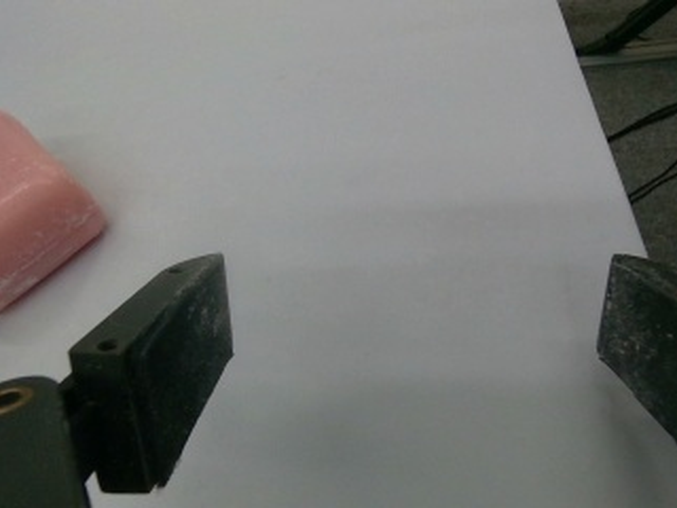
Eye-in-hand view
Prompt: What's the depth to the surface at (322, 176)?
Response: 0.161 meters

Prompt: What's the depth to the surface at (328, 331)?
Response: 0.126 meters

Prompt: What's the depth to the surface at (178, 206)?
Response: 0.170 meters

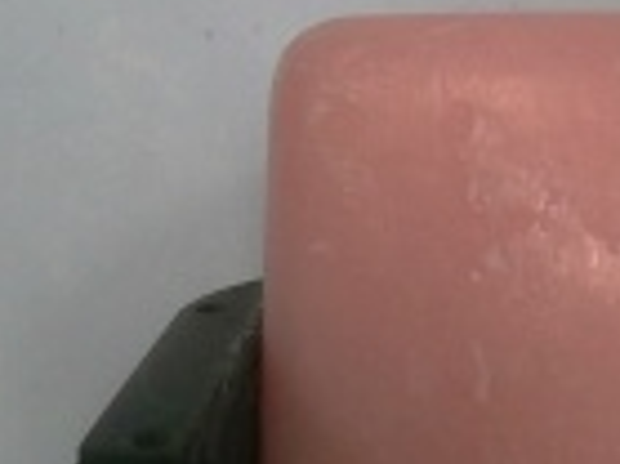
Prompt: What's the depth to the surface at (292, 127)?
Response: 0.079 meters

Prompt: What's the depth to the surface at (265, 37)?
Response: 0.121 meters

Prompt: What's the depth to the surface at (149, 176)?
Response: 0.119 meters

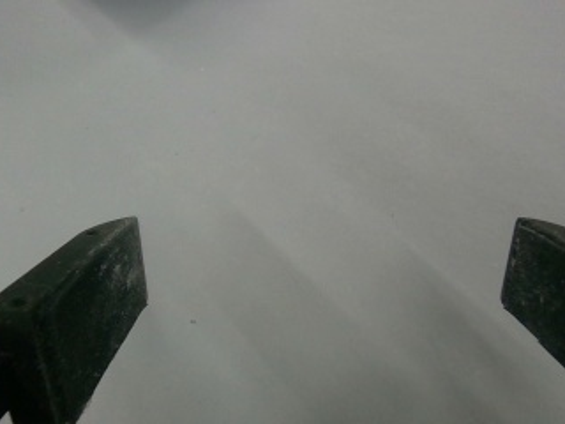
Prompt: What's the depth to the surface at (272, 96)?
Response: 0.153 meters

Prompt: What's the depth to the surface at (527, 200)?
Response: 0.123 meters

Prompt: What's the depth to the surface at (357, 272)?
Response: 0.120 meters

